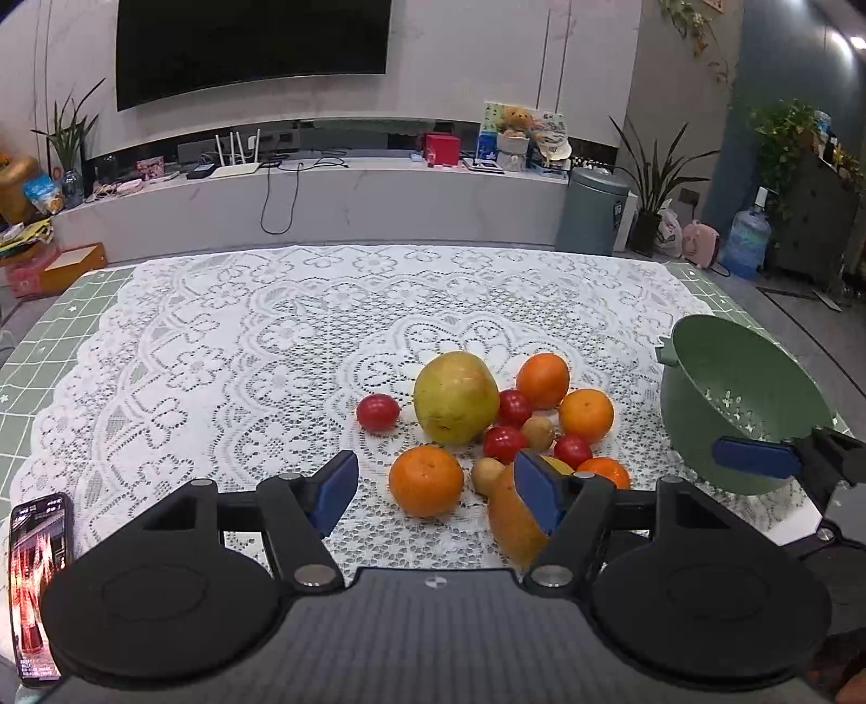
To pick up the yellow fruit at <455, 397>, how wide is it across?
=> 6.0 cm
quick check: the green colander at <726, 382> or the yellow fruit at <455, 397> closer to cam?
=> the yellow fruit
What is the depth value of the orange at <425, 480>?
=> 23.5 cm
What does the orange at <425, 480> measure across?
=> 4.6 cm
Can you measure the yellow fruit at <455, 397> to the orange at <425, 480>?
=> 6.1 cm
